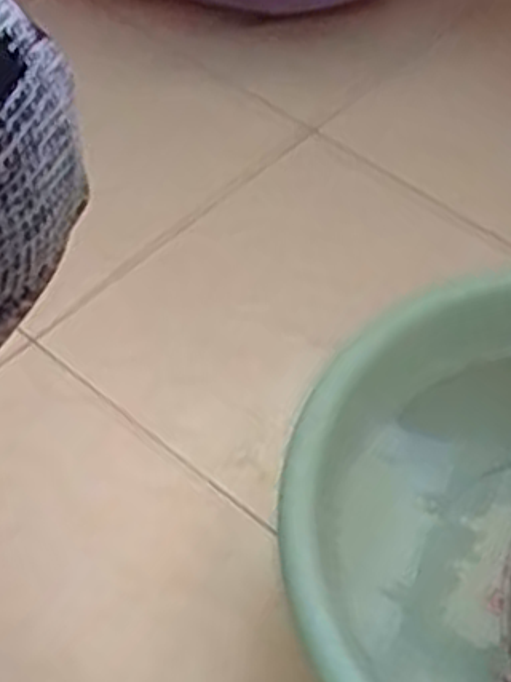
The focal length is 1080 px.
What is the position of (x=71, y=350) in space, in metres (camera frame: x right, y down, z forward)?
(-0.122, 0.006, 0.717)

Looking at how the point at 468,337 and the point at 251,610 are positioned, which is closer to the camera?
the point at 251,610

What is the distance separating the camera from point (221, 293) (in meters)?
0.766

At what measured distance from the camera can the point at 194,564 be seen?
0.629m

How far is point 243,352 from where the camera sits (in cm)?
71.6

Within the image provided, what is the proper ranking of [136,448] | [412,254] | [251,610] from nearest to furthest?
[251,610] → [136,448] → [412,254]

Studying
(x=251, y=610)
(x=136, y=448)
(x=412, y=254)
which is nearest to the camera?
(x=251, y=610)

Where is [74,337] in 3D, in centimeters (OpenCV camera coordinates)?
(-12.2, -0.3, 72.6)

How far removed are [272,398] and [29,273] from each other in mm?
337

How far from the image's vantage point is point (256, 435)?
2.204 feet

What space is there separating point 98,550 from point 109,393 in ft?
0.348

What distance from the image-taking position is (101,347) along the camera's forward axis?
721mm

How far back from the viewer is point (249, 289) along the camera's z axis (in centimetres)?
76.7

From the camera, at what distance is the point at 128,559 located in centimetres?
63.1

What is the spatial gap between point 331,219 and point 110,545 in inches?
12.41

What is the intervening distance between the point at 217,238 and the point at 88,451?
0.702 feet

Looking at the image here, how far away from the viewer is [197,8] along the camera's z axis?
0.926 metres

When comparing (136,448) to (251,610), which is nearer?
(251,610)

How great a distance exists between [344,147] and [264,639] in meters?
0.420

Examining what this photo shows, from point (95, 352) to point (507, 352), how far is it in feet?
0.876

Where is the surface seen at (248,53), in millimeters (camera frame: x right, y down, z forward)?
(-6, -248, 909)

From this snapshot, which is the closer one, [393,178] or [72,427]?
[72,427]

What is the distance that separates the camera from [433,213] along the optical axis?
2.638ft
